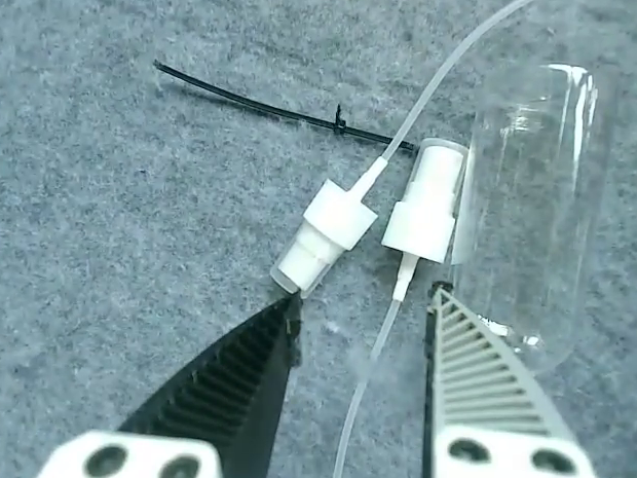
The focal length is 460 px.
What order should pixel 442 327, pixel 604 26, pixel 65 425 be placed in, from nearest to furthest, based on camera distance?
1. pixel 442 327
2. pixel 604 26
3. pixel 65 425

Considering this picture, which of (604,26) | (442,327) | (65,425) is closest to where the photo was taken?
(442,327)

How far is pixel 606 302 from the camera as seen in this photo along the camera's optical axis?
0.562 feet

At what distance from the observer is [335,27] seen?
0.595 feet

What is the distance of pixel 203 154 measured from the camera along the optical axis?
0.187m

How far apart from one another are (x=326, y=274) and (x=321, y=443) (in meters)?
0.066

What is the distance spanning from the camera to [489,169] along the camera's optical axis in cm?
17.5

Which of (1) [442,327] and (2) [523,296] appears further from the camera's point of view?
(2) [523,296]

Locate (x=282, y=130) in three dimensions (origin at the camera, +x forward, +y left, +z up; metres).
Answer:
(0.184, 0.014, 0.043)

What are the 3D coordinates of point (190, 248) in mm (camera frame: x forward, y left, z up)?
(187, 52, -4)

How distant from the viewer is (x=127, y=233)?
0.624ft

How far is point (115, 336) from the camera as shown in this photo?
191mm

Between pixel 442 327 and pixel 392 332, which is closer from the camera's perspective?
pixel 442 327

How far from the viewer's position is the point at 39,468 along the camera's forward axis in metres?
0.193

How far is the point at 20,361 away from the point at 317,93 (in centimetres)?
16.6

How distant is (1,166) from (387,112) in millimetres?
163

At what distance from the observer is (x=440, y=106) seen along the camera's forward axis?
177mm

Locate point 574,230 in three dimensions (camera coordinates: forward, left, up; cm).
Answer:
(17.2, -9.4, 0.3)

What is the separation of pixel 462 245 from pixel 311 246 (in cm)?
5.8

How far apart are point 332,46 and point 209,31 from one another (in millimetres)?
50

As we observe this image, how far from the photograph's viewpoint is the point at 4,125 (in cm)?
19.5

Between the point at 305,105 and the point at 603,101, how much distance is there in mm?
110
